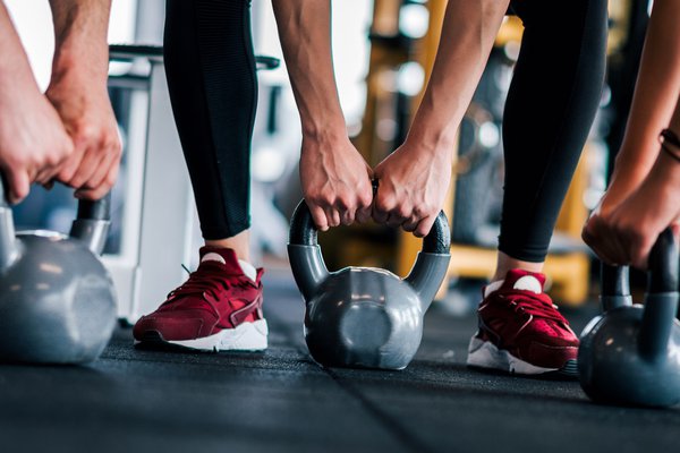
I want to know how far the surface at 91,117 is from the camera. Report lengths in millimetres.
approx. 1528 mm
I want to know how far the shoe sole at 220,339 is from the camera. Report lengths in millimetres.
approx. 1835 mm
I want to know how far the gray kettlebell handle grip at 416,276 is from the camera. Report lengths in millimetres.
approx. 1756 mm
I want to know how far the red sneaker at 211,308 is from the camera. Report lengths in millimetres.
approx. 1830 mm
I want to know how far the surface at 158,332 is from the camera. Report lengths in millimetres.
approx. 1784 mm
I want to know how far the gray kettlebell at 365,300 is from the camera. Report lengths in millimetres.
approx. 1682 mm
